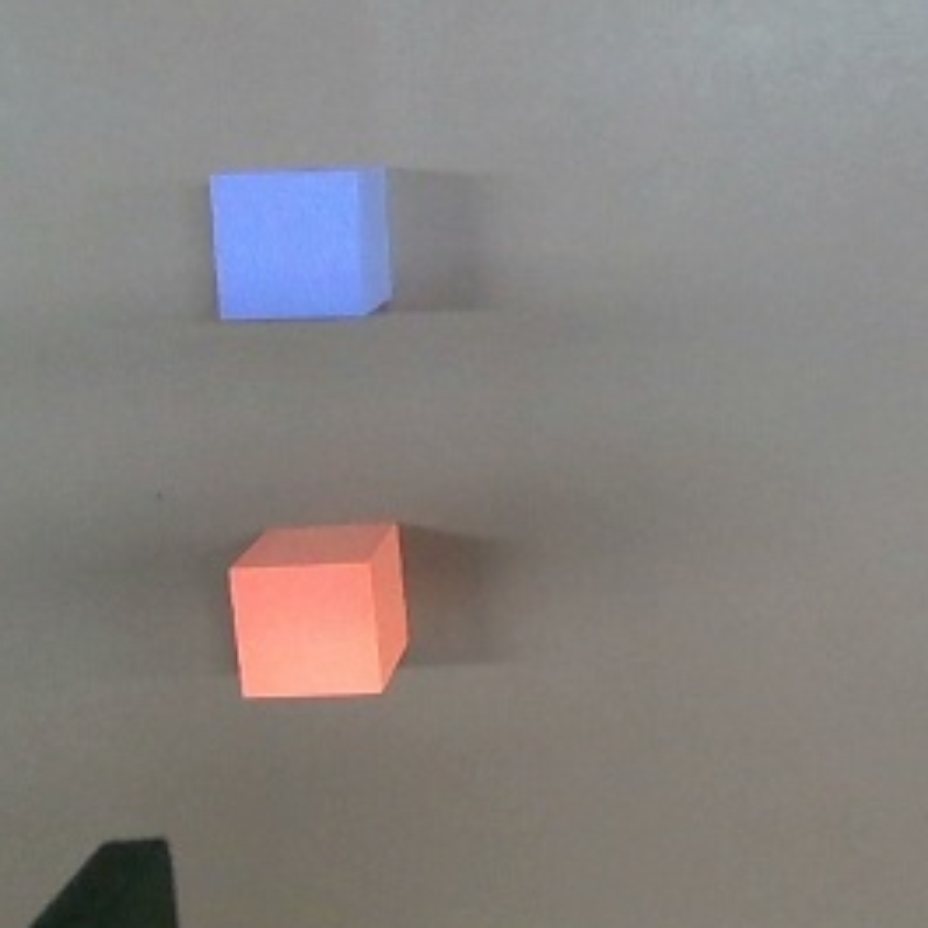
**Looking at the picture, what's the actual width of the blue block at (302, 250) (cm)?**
7.0 centimeters

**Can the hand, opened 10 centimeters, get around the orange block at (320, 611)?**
yes

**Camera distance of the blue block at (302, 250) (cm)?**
55.5 centimeters

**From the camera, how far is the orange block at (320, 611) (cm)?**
58.3 centimeters

